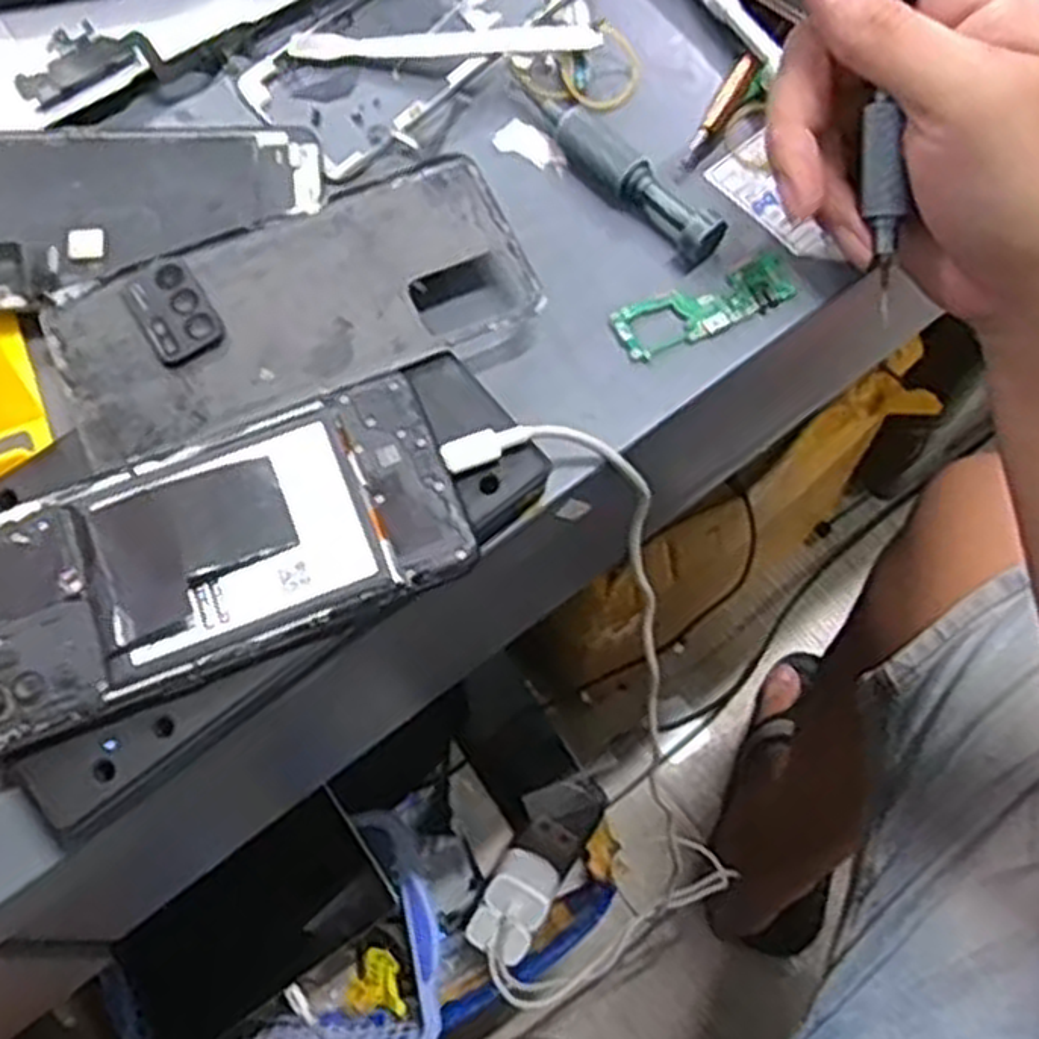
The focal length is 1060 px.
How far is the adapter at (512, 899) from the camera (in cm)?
74.3
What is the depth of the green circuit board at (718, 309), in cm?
36.7
